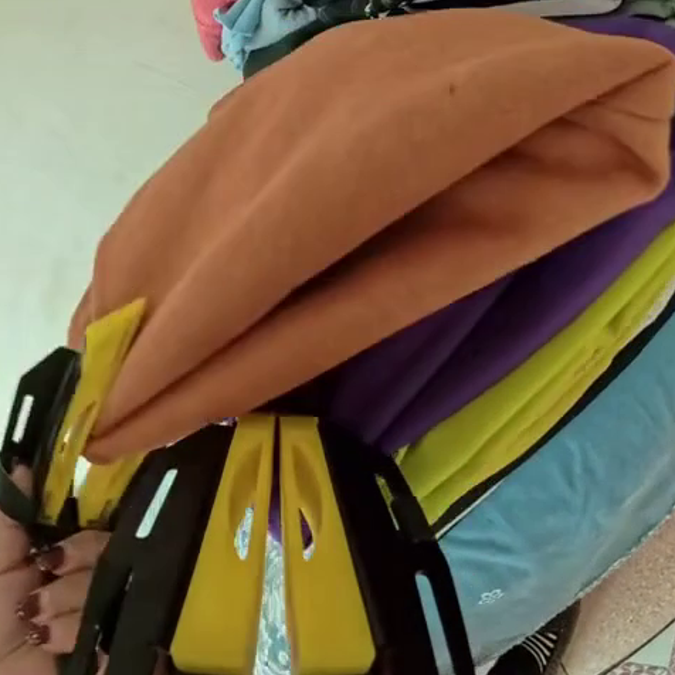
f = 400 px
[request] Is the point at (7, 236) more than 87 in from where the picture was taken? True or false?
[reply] false
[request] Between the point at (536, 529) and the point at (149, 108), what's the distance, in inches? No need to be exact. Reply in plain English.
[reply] roughly 58 in
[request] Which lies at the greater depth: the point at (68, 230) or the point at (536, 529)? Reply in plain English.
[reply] The point at (68, 230).
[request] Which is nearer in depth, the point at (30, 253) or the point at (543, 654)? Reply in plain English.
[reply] The point at (543, 654) is the nearer one.
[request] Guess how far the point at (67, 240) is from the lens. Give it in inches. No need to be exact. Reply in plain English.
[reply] It's about 47 in away.
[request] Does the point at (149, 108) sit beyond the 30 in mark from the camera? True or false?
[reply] true
